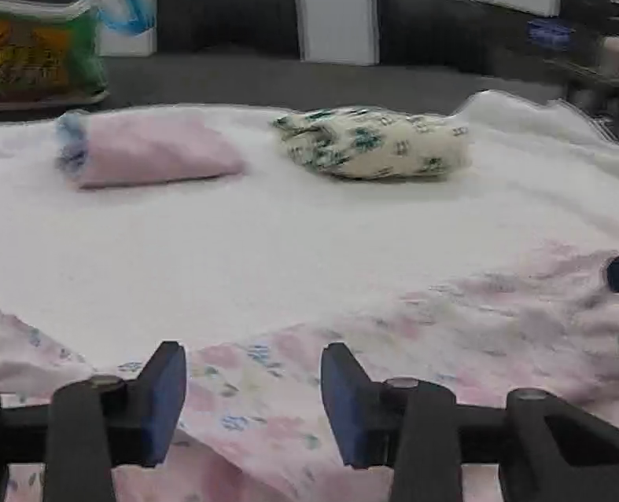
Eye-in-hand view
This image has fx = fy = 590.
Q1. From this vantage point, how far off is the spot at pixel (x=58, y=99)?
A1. 0.628 m

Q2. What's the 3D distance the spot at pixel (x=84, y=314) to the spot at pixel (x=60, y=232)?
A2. 0.090 m

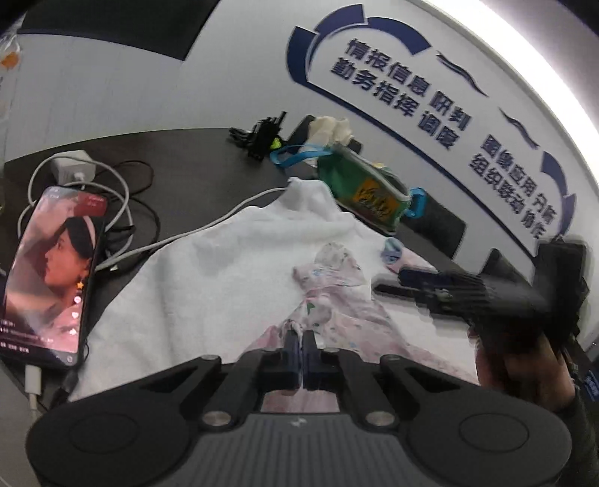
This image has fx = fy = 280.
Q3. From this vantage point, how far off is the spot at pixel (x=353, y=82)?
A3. 2.141 m

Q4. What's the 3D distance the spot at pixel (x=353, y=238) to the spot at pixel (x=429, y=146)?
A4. 2.354 m

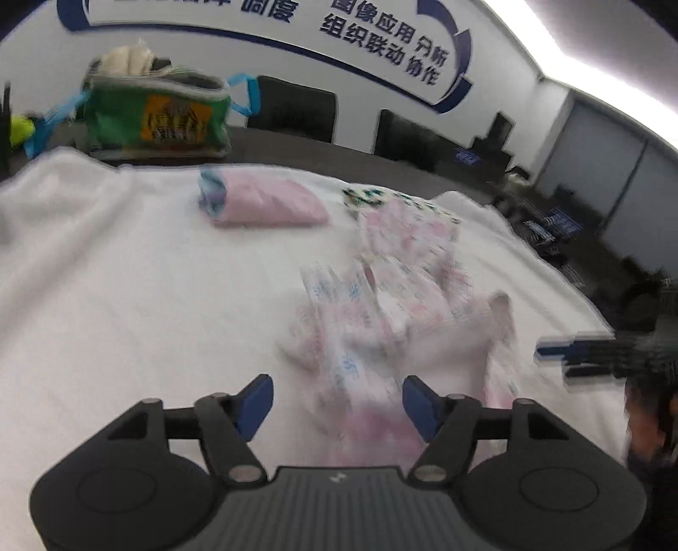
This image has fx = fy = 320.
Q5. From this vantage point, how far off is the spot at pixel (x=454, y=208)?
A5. 0.745 m

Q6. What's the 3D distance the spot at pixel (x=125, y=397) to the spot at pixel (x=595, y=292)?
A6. 1.159 m

